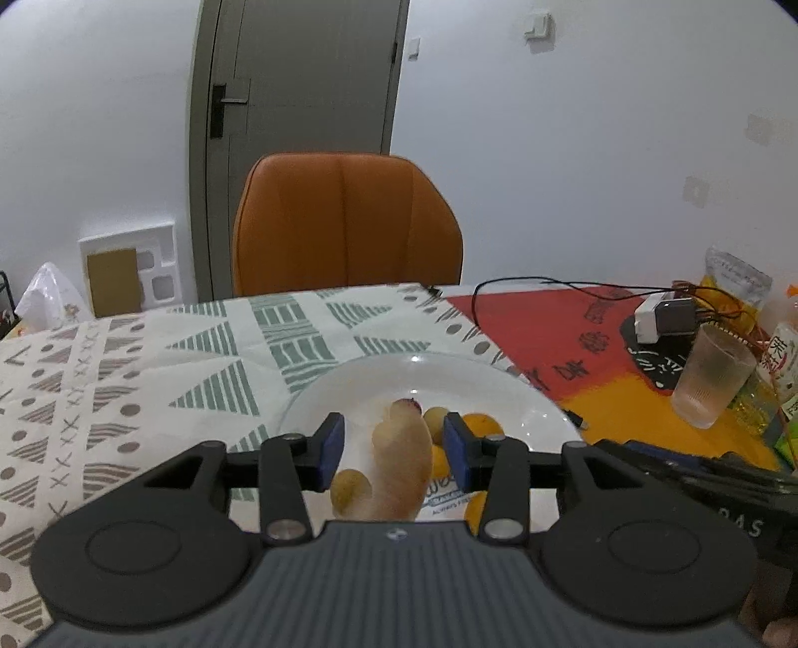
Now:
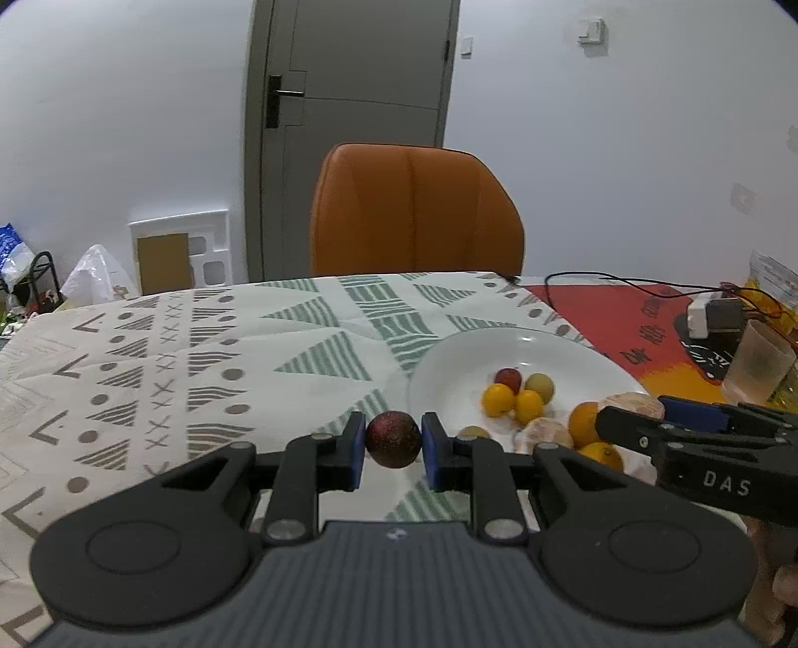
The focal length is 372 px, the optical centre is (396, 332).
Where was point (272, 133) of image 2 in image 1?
[216, 143]
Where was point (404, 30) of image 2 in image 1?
[350, 33]
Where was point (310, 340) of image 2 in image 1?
[206, 371]
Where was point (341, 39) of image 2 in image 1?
[286, 45]
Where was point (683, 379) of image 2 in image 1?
[624, 393]
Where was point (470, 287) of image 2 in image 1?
[387, 302]
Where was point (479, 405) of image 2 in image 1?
[367, 442]
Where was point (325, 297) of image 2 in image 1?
[231, 322]
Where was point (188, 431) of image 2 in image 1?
[85, 471]
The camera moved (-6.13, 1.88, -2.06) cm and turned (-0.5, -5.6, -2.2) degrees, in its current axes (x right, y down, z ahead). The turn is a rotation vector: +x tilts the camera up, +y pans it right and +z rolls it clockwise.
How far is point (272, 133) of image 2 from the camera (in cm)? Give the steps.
In image 1: (216, 143)
Lens distortion: too large to triangulate
Estimated depth ≈ 131.1 cm
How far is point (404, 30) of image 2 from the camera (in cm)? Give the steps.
In image 1: (350, 33)
Lens distortion: too large to triangulate
Estimated depth ≈ 122.9 cm
